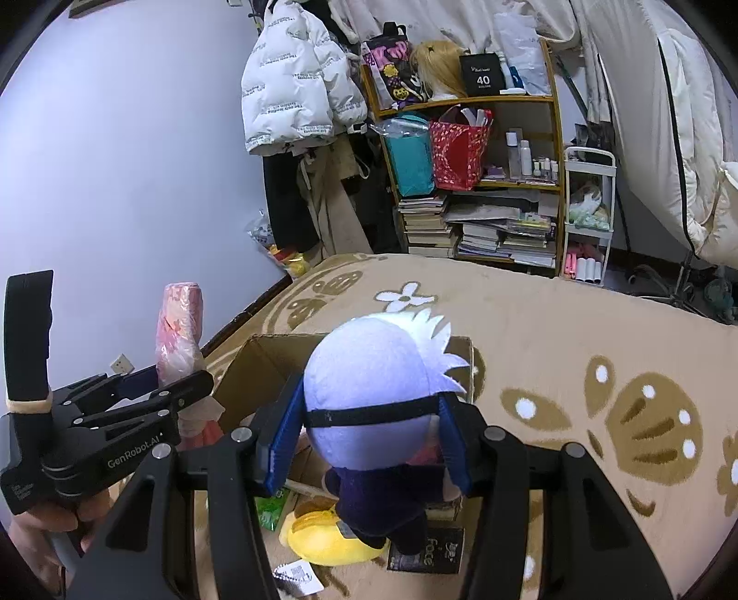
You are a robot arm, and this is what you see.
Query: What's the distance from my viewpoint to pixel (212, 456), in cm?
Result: I'd say 6.2 cm.
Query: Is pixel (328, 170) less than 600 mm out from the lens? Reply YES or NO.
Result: NO.
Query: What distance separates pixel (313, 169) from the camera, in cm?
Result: That's 105.0 cm.
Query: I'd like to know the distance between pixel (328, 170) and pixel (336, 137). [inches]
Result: Roughly 6.0 in in a straight line.
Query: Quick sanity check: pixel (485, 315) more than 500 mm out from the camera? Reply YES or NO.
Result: NO.
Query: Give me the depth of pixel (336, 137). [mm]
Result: Somewhere near 1040 mm.
